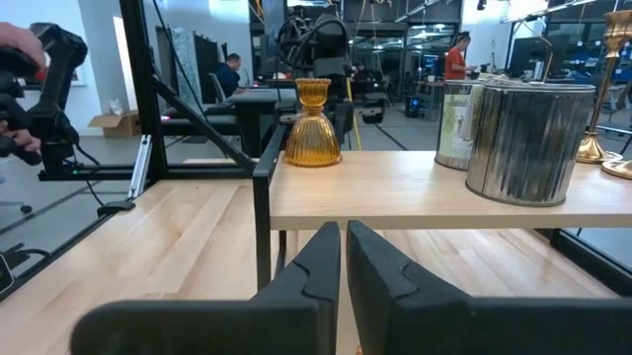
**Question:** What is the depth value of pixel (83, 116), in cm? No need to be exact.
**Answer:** 374

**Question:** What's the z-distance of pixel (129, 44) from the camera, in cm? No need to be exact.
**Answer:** 65

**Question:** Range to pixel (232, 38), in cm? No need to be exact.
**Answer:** 420

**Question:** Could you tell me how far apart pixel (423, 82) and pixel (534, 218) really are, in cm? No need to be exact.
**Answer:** 418

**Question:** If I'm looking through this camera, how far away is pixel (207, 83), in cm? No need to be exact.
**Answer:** 414

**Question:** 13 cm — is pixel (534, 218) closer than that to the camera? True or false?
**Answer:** False

